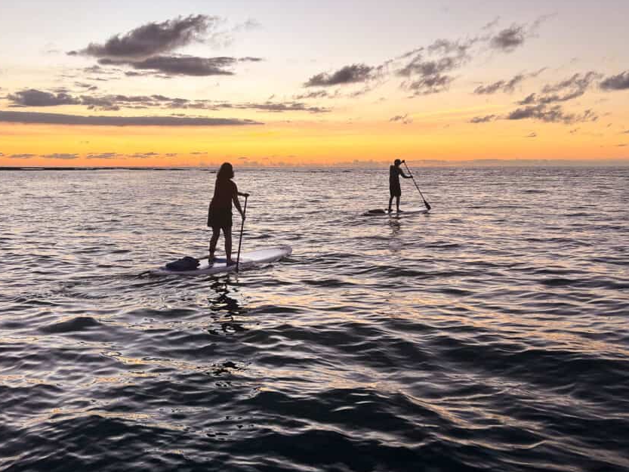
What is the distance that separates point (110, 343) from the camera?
9264 millimetres

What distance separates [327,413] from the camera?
22.0 ft

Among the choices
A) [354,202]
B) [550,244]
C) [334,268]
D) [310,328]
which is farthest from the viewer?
[354,202]

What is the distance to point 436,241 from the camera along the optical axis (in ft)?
76.0

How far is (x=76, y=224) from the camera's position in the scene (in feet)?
105

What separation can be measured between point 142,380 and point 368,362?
3579 millimetres

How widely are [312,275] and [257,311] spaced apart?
438 cm

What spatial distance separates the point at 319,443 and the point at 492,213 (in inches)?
1413

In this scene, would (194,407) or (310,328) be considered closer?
(194,407)

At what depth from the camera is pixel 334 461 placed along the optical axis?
5581 millimetres

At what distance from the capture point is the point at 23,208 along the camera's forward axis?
151 feet

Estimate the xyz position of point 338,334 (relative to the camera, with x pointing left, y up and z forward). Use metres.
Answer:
(-0.46, -1.92, 10.03)

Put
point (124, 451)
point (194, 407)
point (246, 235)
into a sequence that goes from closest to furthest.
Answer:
point (124, 451) → point (194, 407) → point (246, 235)

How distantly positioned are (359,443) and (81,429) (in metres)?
3.35

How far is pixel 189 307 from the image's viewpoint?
12.1 metres

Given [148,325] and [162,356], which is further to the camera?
[148,325]

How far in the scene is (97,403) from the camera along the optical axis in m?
6.89

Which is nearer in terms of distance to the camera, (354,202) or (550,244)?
(550,244)

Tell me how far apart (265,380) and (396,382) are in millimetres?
1959

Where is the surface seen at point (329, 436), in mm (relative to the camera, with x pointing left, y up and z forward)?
(-173, -2356, 6091)

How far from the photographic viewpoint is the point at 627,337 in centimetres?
974

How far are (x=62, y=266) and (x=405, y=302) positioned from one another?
1185cm

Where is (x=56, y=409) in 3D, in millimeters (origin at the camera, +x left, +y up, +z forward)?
(3407, -2290, 6706)
